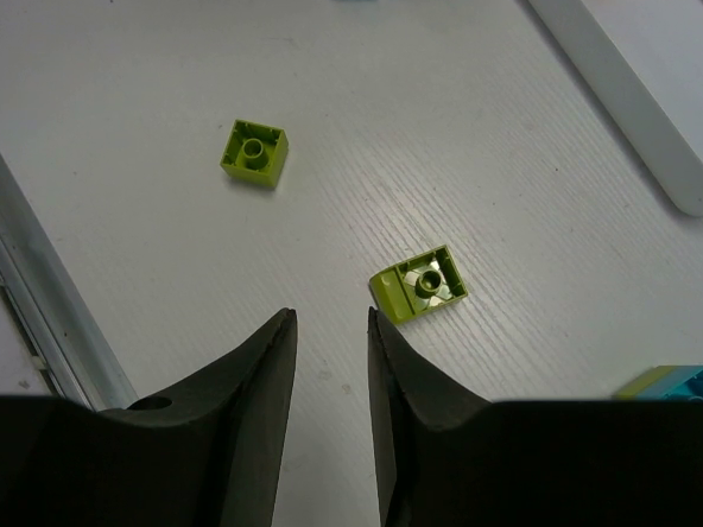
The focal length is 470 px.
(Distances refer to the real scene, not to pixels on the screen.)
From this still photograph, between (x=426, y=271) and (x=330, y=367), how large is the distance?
3.14 inches

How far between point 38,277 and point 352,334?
0.204 metres

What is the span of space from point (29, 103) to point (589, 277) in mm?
390

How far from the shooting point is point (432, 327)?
27.6cm

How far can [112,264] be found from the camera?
29.4cm

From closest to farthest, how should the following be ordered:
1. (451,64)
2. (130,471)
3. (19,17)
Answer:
(130,471), (451,64), (19,17)

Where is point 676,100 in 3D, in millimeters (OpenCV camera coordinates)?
(209, -105, 298)

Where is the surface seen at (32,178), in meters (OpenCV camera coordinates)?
(-0.214, -0.057, 0.310)

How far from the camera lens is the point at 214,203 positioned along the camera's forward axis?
30.0 centimetres

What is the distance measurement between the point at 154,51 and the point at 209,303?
186 mm

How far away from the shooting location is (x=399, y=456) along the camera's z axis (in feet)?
0.221

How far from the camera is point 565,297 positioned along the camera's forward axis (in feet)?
0.905

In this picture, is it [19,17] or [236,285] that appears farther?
[19,17]

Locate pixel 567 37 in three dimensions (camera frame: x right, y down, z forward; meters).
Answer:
(0.140, -0.147, 0.301)

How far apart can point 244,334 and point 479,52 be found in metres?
0.241

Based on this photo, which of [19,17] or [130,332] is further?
[19,17]

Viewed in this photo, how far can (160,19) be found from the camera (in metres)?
0.332

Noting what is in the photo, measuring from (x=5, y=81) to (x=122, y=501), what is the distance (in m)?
0.390

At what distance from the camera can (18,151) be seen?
31.5 centimetres

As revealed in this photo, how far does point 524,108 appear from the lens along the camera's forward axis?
0.303 m

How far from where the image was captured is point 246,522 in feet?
0.275

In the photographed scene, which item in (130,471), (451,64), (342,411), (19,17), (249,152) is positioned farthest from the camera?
(19,17)

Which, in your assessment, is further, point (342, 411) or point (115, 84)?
point (115, 84)
